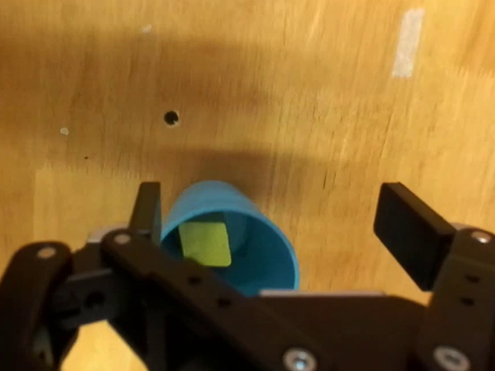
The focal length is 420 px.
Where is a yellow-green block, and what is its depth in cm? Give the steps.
Location: (204, 237)
Edges: (181, 244), (228, 244)
Span in pixels = 228 - 181 = 47 px
True span ≈ 2.5 cm
Distance = focal length · true span / span in pixels = 420 · 2.5 / 47 = 22.3 cm
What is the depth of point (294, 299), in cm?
9.4
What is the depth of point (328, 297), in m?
0.10
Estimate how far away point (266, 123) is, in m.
0.27
